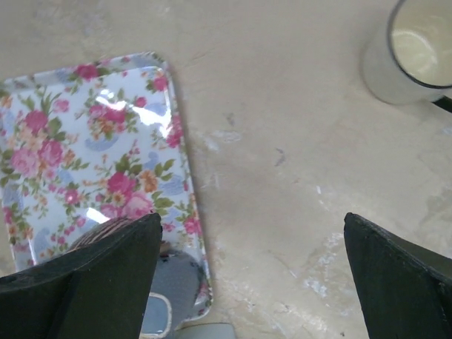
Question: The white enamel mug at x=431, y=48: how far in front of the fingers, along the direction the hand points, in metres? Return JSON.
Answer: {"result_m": 0.259}

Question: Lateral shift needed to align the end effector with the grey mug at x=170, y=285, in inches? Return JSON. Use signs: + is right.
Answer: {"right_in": -2.9}

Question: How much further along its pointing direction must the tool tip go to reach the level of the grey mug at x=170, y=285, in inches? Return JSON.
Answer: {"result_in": 1.9}

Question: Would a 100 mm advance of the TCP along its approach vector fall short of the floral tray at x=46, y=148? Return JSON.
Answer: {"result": true}

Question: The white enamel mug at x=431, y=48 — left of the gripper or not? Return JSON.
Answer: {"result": false}

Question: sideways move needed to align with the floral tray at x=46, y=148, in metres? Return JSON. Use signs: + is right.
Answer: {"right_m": -0.233}

